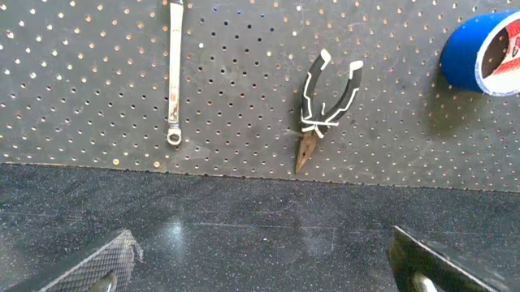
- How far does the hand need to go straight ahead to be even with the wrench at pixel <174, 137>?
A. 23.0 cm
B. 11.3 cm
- A
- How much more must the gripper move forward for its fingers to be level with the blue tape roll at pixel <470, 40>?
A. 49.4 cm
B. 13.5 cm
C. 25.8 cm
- C
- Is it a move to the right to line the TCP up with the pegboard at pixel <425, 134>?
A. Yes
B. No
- A
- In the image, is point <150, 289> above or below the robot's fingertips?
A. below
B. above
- A
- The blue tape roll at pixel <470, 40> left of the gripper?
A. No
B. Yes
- A
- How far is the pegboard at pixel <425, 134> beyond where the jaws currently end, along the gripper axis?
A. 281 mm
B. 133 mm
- A
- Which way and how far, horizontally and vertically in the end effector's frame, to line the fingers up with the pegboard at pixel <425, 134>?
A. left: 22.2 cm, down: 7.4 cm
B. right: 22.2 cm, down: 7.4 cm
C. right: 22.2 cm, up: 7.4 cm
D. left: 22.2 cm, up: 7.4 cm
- B
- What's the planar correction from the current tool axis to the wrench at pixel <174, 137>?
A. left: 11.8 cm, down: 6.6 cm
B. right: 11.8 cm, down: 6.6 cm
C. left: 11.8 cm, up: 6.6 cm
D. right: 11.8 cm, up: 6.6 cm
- A
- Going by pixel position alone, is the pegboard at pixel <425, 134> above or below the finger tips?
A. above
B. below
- A
